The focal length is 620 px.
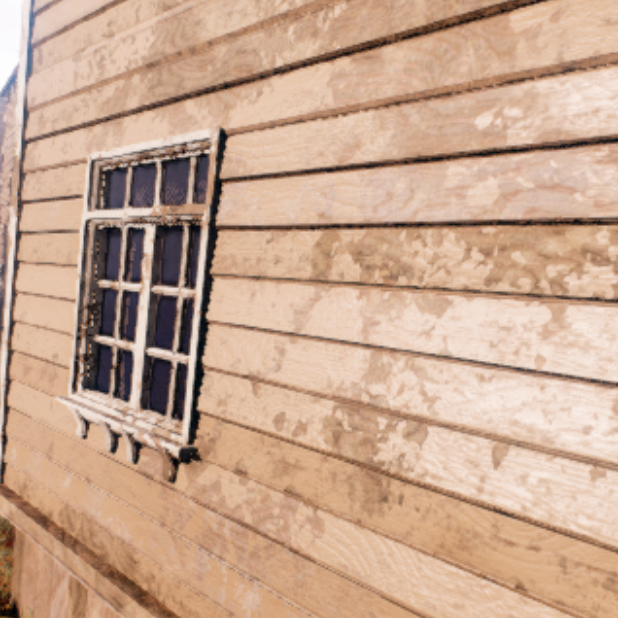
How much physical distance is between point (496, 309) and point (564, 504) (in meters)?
0.61

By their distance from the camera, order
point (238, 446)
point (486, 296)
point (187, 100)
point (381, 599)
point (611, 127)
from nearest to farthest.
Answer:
point (611, 127) → point (486, 296) → point (381, 599) → point (238, 446) → point (187, 100)

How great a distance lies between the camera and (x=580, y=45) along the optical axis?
5.73 ft

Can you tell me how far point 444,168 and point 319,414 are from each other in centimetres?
101

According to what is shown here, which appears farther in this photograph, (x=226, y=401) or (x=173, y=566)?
(x=173, y=566)

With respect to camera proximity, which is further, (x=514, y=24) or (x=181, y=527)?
(x=181, y=527)

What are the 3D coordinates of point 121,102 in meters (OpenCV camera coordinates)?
(-1.01, -1.12, 3.91)

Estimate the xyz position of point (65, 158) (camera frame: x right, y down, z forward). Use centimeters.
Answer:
(-152, -92, 447)

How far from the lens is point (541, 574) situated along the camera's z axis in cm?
161

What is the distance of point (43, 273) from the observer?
184 inches

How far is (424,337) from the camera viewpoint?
2038 mm

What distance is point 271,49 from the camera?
2864mm

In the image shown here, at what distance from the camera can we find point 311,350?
2476mm

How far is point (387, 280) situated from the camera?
2190 mm

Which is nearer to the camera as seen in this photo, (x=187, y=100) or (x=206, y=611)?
(x=206, y=611)

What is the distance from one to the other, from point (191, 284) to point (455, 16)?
422 cm

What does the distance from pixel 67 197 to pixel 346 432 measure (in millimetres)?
2934

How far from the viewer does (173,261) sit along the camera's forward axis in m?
5.85

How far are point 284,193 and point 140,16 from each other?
1760mm

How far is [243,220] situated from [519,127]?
1.37m

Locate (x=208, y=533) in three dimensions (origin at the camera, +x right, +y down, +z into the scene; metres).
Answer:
(-0.46, 1.06, 2.88)

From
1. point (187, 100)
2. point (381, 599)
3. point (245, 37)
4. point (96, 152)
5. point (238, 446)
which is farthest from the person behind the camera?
point (96, 152)

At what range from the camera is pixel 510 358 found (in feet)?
5.83
